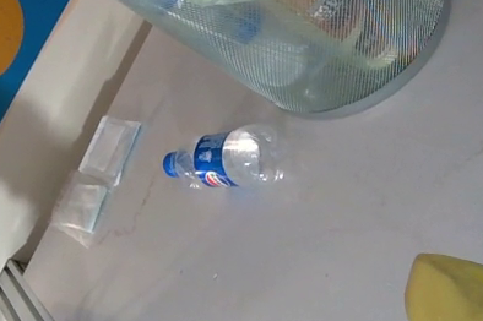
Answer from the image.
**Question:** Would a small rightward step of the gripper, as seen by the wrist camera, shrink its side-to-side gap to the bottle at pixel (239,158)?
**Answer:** yes

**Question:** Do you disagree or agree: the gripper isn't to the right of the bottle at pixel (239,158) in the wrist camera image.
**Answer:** agree

